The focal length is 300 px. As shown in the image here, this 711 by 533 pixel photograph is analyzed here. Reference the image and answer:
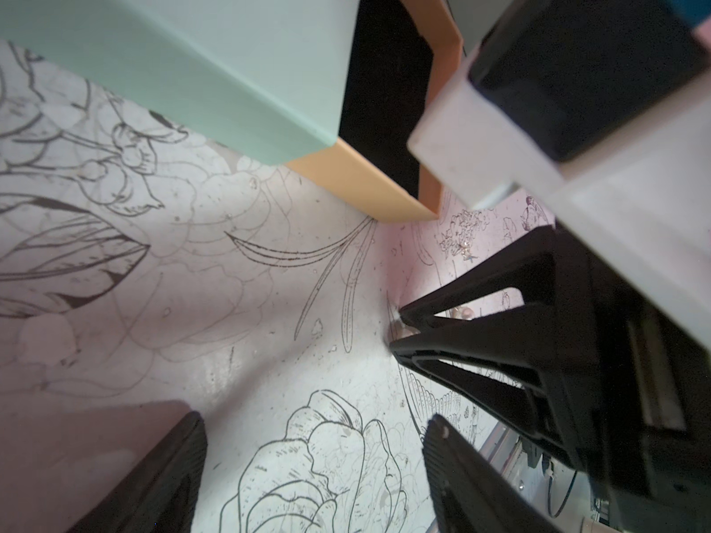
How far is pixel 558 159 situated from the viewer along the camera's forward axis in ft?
0.231

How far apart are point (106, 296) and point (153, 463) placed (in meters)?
0.042

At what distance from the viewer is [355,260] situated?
0.485 ft

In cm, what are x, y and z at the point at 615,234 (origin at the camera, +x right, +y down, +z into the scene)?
(5.6, -0.7, 7.3)

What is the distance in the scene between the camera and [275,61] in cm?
7.0

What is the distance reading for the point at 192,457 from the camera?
0.264 feet

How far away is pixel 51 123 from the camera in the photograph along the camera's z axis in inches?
2.51

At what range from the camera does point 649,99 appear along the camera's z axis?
59mm

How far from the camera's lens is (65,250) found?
6.7 cm

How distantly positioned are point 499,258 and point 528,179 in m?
0.079

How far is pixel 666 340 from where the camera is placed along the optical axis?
9.8cm

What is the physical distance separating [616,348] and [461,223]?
13.8 cm

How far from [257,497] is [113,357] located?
76 millimetres

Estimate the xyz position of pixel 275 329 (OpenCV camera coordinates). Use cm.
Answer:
(-3.2, 2.3, 11.5)

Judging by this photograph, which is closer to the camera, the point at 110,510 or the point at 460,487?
the point at 110,510

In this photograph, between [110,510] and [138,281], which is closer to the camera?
[110,510]

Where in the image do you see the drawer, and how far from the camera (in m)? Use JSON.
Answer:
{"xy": [366, 184], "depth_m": 0.117}

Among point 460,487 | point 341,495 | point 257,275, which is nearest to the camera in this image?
point 460,487
